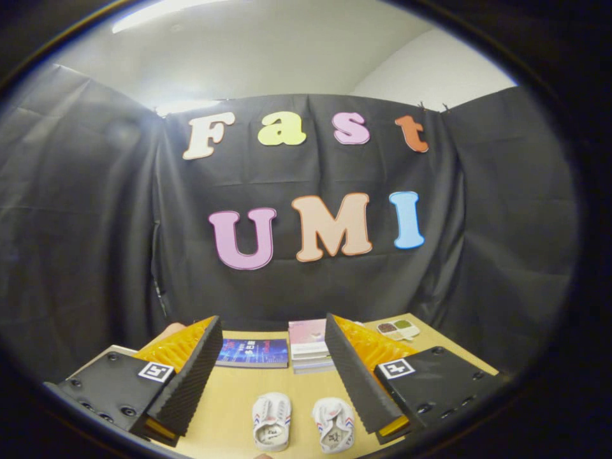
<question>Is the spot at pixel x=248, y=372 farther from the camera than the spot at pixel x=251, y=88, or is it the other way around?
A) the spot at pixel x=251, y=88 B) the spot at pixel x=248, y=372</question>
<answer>A</answer>
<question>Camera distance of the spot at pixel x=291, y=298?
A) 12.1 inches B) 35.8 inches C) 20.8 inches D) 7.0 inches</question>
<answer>B</answer>
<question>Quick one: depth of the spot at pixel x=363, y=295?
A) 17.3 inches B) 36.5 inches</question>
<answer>B</answer>
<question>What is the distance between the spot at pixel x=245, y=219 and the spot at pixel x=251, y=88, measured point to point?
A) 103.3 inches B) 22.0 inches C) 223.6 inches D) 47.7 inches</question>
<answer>D</answer>
